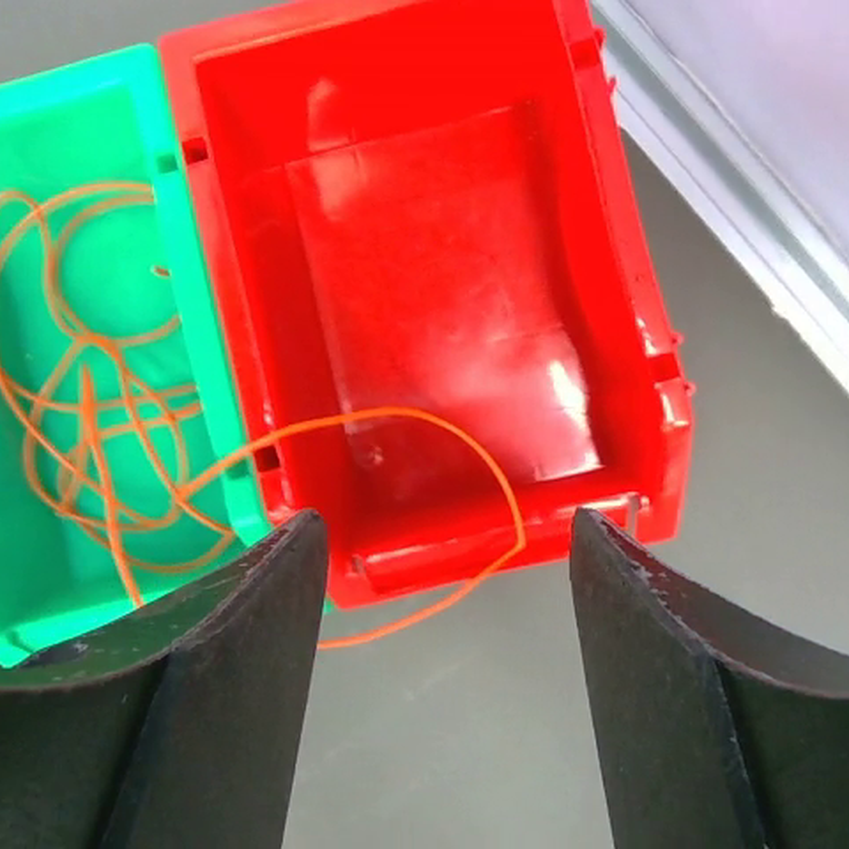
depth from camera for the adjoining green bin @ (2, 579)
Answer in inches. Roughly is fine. approx. 9 inches
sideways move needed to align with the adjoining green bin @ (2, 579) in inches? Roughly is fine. left: 6 inches
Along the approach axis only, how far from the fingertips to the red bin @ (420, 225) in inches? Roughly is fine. approx. 6 inches
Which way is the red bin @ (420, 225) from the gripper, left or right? left
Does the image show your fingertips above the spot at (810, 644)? yes
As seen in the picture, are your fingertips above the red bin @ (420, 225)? no
